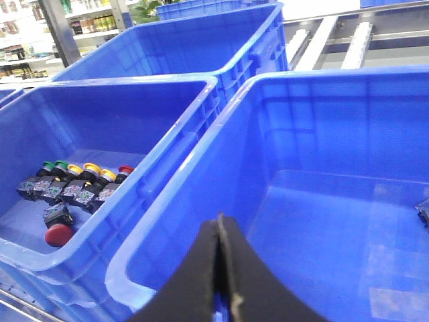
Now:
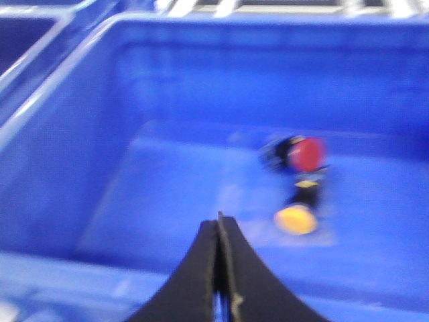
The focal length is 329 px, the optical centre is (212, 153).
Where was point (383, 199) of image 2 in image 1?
out of view
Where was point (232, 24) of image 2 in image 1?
[378, 73]
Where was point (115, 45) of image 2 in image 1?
[256, 101]
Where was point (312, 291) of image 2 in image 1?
out of view
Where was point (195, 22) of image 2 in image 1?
[336, 76]
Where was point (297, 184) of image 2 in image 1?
out of view
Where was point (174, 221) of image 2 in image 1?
[316, 276]
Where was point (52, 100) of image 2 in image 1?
[209, 153]
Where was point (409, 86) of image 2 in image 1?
out of view
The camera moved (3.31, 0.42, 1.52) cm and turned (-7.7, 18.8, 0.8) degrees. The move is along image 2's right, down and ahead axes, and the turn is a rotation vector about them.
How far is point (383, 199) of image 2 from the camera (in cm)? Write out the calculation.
In image 1: out of view, so can't triangulate
Estimated depth ~ 38.5 cm
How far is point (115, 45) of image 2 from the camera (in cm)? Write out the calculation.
In image 1: (256, 101)
Lens distortion: small
Corrected for the turn = (256, 101) rotated by (7.7, -18.8, -0.8) degrees = (145, 53)
Shift in x = 145 - 115 = 30 px
Pixels from centre = 145 - 212 = -67 px
Depth = (focal length * move right - pixels from centre * move ahead) / shift = (329 * 3.31 - (-67) * 1.52) / 30 = (1088.99 - (-101.84)) / 30 = 1190.83 / 30 = 39.7 cm
